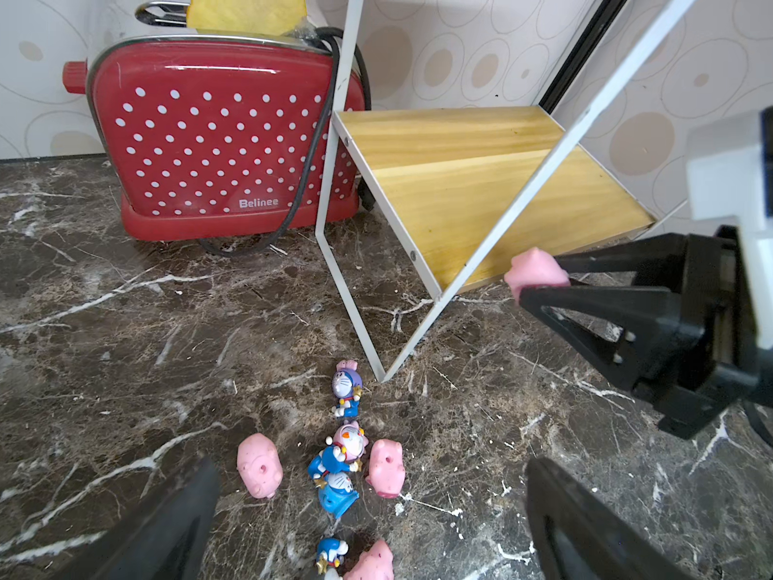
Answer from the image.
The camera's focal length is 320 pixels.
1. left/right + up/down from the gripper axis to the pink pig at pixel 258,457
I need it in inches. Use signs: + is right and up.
(-3.5, -5.7)
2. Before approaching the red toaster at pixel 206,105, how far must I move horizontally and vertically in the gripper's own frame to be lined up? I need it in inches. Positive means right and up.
(-5.4, 3.7)
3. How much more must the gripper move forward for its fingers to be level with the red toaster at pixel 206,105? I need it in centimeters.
24.8
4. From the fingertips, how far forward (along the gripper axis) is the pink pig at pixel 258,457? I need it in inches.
4.5
